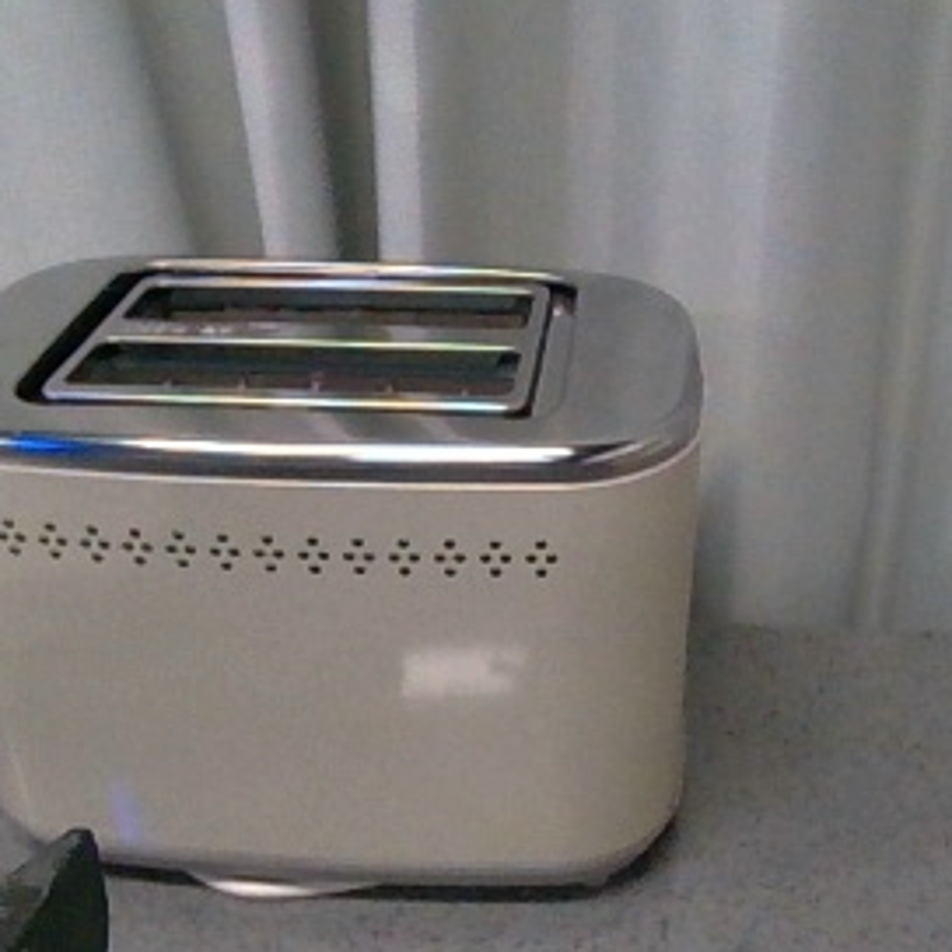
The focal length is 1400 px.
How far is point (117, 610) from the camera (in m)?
0.430
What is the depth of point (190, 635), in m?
0.431
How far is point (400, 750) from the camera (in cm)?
44.9
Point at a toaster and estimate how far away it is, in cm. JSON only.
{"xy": [309, 610], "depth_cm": 42.2}
